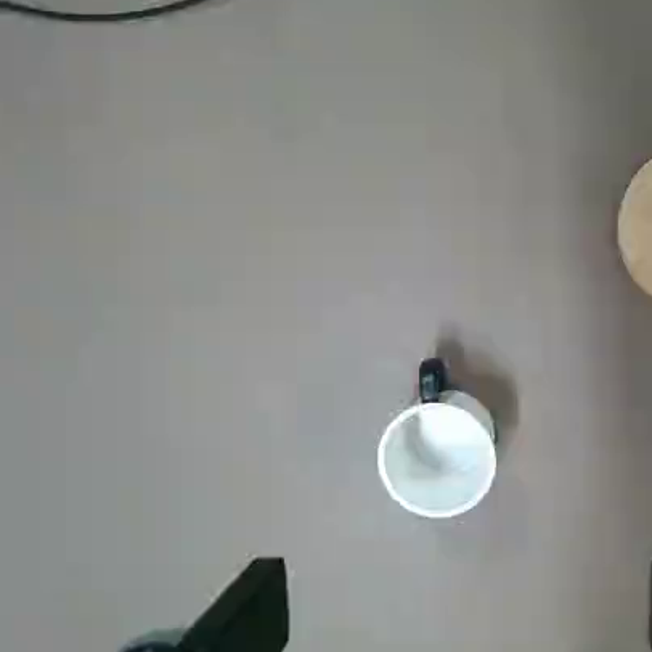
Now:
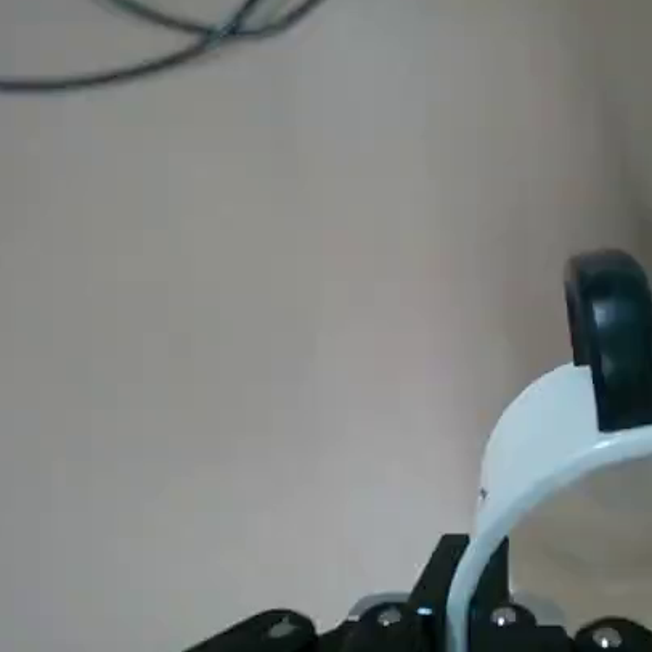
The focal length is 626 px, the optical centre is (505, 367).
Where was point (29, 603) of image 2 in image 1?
[114, 387]
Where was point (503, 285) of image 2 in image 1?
[427, 183]
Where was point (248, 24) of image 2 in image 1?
out of view
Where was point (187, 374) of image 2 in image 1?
[211, 238]
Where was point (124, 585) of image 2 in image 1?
[176, 377]
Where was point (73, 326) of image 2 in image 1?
[128, 201]
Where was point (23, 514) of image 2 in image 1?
[104, 330]
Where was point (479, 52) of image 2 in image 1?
[412, 9]
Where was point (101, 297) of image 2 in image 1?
[147, 181]
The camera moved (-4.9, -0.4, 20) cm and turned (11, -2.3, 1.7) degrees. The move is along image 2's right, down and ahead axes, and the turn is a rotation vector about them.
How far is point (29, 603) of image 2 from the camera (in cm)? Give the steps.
Same point in image 1: (114, 387)
Lens distortion: small
Without the rotation = (114, 387) rotated by (-11, 2.3, -1.7) degrees = (141, 519)
Shift in x = 141 − 29 = 112 px
Pixels from centre = 141 − 505 = -364 px
Depth = (focal length × move right − pixels from centre × move ahead) ÷ shift = (626 × (-4.9) − (-364) × 20) ÷ 112 = (-3067.4 − (-7280)) ÷ 112 = 4212.6 ÷ 112 = 37.6 cm
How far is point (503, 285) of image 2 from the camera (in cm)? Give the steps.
Same point in image 1: (427, 183)
Lens distortion: small
Without the rotation = (427, 183) rotated by (-11, 2.3, -1.7) degrees = (451, 310)
Shift in x = 451 − 503 = -52 px
Pixels from centre = 451 − 505 = -54 px
Depth = (focal length × move right − pixels from centre × move ahead) ÷ shift = (626 × (-4.9) − (-54) × 20) ÷ (-52) = (-3067.4 − (-1080)) ÷ (-52) = -1987.4 ÷ (-52) = 38.2 cm
